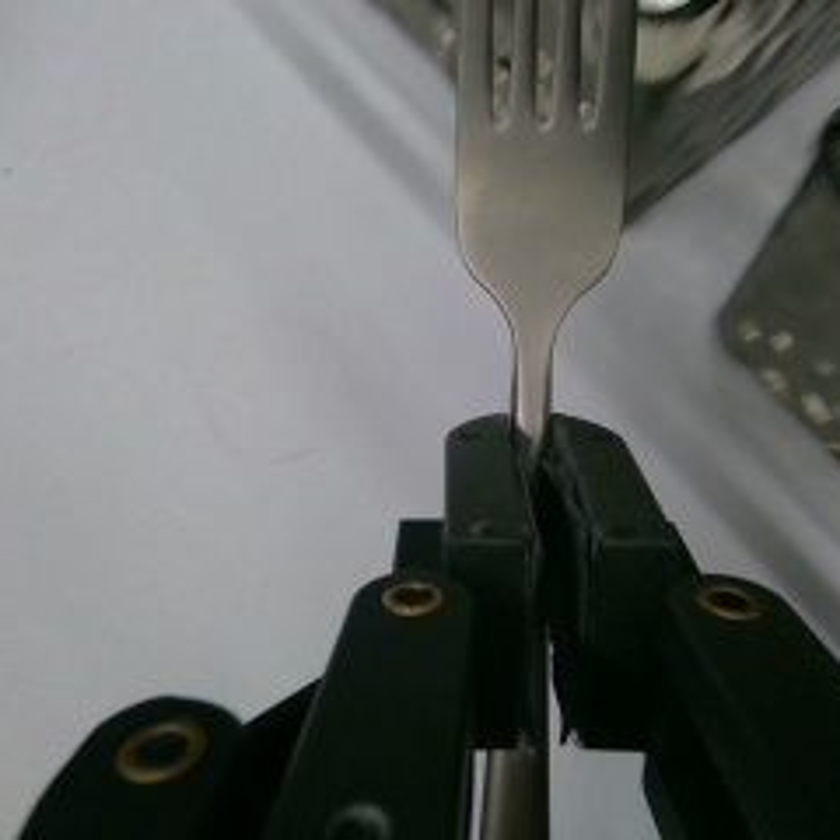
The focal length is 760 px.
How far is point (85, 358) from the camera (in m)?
0.207
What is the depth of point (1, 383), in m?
0.208
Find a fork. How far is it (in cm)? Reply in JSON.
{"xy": [540, 141], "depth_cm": 10.6}
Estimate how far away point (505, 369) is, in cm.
19.5
